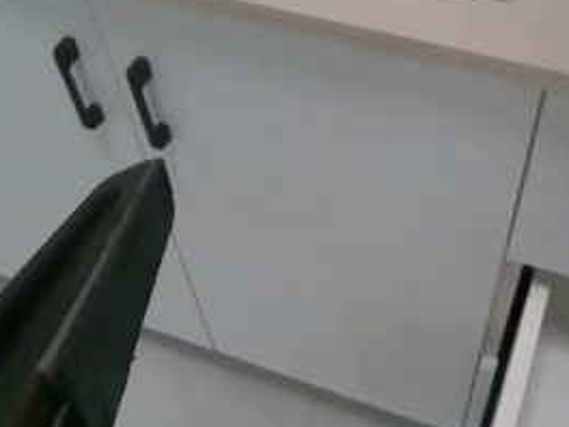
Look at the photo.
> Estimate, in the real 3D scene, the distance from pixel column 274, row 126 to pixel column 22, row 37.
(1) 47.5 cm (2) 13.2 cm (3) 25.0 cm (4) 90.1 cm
3
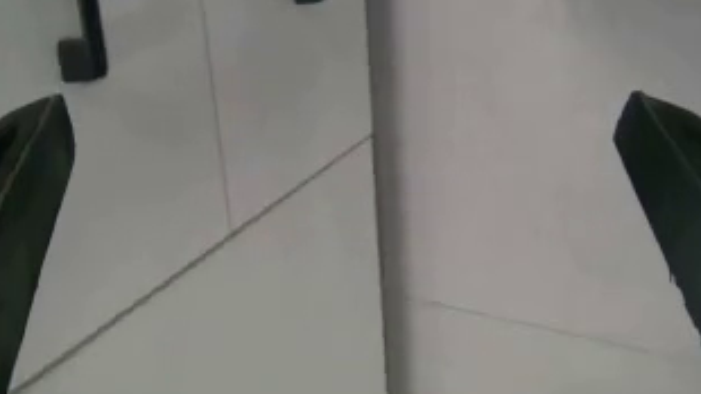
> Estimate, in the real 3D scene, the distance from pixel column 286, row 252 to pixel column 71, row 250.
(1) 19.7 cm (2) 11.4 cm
1
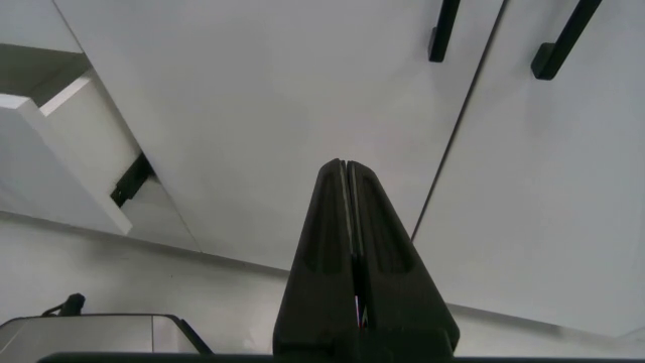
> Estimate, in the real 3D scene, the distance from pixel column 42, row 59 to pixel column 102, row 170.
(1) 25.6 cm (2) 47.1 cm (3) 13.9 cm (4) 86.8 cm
3
